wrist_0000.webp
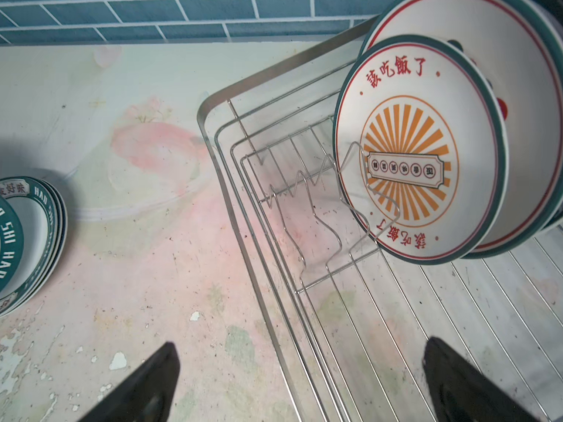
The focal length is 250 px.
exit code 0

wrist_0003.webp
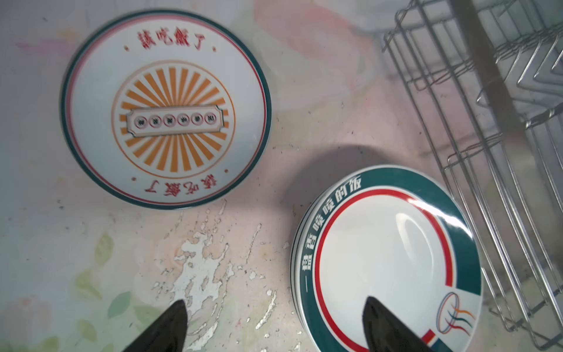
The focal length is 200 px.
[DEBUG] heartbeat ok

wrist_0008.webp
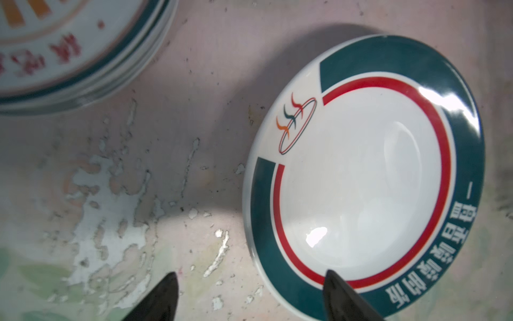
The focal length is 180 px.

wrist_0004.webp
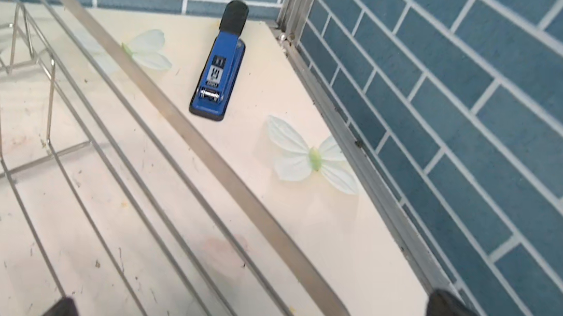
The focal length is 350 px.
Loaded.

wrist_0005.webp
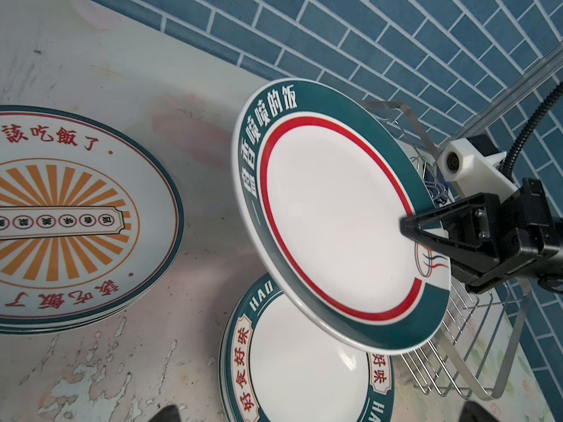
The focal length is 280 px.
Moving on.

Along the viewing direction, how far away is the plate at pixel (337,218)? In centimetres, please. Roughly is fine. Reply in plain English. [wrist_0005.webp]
Approximately 21 cm.
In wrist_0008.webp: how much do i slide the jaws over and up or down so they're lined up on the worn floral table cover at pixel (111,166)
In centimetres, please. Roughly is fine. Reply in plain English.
The move is 9 cm to the left and 4 cm up.
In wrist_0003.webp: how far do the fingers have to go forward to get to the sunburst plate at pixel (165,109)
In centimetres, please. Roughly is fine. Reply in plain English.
I'd say 15 cm.
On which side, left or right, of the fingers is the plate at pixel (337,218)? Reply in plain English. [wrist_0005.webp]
Should be right.
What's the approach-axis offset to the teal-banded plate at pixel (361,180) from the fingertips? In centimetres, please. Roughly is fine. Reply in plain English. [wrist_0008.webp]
7 cm forward.
